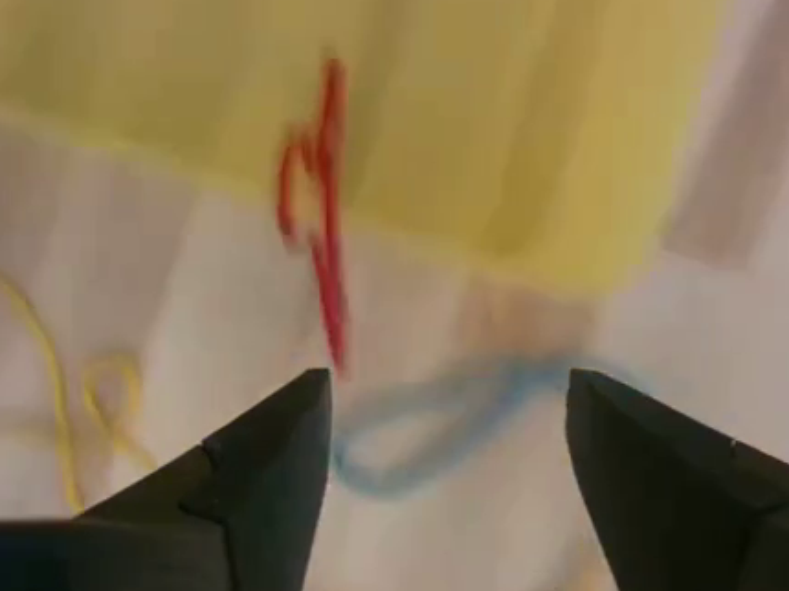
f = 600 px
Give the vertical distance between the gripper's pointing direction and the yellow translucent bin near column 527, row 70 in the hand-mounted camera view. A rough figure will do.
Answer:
up by 58 mm
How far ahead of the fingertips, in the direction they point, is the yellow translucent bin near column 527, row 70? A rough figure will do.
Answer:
110 mm
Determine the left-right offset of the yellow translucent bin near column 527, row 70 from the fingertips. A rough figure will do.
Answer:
right by 29 mm
